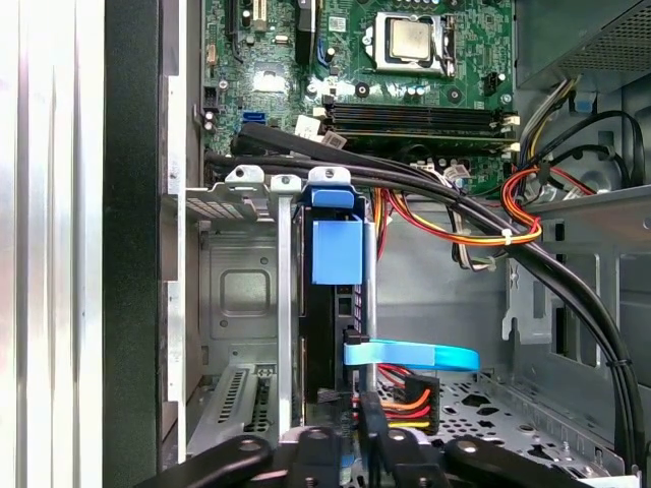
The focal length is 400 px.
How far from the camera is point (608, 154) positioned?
0.343 metres

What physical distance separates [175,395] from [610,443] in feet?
0.753

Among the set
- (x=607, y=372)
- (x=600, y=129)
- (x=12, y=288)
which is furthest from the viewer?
(x=600, y=129)

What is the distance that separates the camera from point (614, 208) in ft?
0.747

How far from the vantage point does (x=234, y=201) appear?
0.200 meters

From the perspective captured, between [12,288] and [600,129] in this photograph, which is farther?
[600,129]

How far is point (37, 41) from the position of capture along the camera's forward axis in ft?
0.989

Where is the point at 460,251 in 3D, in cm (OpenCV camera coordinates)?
(9.1, 0.2, 27.3)

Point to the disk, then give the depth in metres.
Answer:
(328,304), 0.169 metres

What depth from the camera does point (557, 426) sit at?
22.8cm

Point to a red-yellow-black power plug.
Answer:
[407,395]

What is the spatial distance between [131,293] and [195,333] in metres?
0.156

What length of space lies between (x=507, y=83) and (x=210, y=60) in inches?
9.32

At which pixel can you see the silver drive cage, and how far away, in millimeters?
(244, 295), 313 millimeters

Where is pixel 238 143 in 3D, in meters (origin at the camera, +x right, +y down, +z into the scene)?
(-0.058, -0.070, 0.268)

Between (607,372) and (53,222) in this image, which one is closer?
(607,372)

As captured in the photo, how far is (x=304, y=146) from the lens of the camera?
0.778 ft

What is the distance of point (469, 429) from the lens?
0.239 meters

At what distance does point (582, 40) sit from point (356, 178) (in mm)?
183

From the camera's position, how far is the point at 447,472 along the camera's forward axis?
0.102m

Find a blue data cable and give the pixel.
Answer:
(411, 357)
